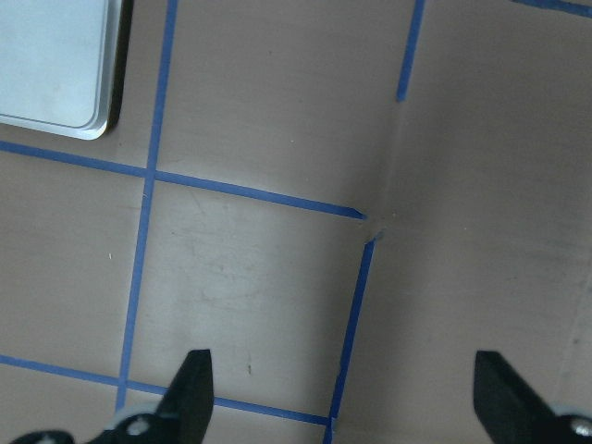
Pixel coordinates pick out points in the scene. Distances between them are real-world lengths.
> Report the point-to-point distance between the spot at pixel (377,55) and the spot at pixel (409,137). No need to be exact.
About 86 millimetres
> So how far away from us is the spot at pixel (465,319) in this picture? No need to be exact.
About 476 millimetres
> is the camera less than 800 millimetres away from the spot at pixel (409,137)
Yes
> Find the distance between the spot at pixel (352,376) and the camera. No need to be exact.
About 488 millimetres
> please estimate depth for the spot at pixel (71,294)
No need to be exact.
About 471 millimetres
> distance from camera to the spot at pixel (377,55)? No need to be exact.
About 428 millimetres
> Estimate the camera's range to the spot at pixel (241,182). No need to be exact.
About 450 millimetres
